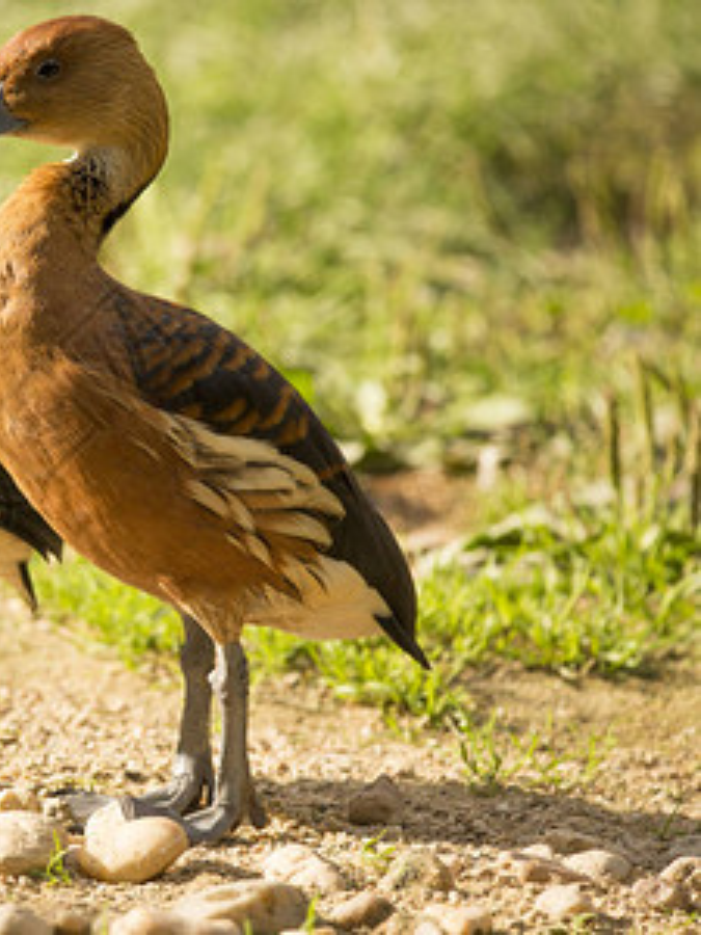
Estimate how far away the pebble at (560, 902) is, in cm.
631.2
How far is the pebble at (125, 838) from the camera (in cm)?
653.1
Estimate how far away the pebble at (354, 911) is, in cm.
616.4
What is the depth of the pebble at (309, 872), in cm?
654.7
